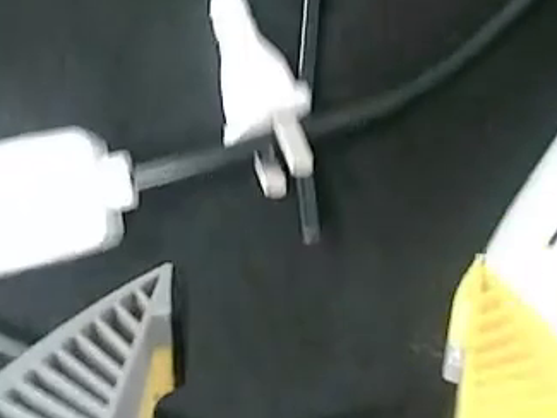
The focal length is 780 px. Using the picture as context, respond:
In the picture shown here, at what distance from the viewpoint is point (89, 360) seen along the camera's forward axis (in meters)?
0.106

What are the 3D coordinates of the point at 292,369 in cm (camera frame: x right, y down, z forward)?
(0.3, 4.0, 19.7)

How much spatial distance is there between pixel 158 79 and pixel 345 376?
3.50 inches

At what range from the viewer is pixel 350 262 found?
0.195 meters

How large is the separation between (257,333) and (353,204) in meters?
0.040

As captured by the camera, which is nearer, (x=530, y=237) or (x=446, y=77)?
(x=530, y=237)

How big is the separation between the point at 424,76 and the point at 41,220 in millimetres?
99

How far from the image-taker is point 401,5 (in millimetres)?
195

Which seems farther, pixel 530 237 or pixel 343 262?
pixel 343 262

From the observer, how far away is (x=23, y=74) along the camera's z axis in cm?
20.5

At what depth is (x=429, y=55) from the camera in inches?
7.64

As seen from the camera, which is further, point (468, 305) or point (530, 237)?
point (530, 237)

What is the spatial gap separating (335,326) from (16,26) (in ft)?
0.381

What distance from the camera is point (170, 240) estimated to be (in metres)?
0.200

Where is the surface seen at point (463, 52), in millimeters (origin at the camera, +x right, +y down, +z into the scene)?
(45, -38, 192)

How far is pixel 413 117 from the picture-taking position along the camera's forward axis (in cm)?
19.4

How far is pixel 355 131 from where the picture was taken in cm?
19.6
